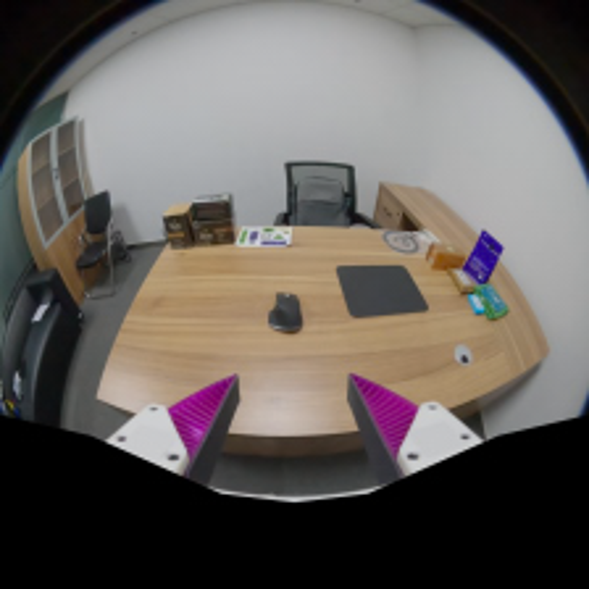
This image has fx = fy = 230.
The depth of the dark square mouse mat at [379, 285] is 661 mm.
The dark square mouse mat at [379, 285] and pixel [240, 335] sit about 424 mm from each other.
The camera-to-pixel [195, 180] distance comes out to 1686 mm.
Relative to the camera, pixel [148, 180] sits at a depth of 1596 mm.
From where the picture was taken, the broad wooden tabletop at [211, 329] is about 534 mm away.
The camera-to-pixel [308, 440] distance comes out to 397 mm.
